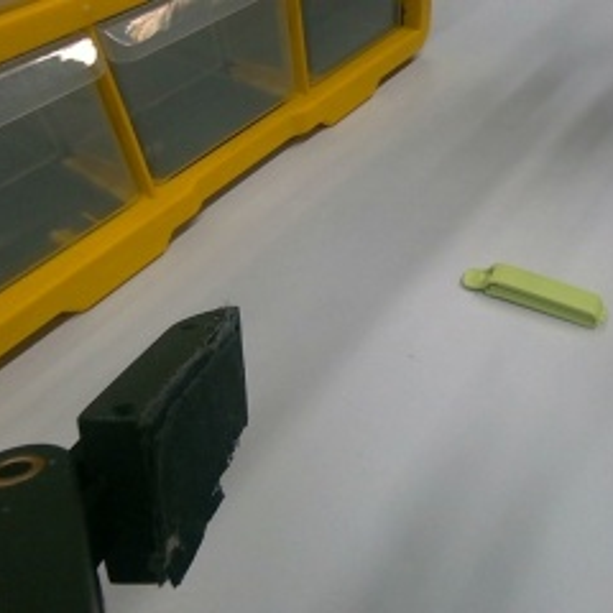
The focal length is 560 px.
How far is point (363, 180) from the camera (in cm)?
32.6
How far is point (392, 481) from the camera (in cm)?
20.6
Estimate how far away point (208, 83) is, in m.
0.282
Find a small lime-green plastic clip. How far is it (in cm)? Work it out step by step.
Position in the image: (504, 282)
Edge pixels: (471, 270), (606, 315)
Apparent size = √((606 − 471)² + (315 − 270)²) = 142 px
Actual size ≈ 6.6 cm
Distance = focal length × actual size / apparent size = 560 × 6.6 / 142 = 26.0 cm
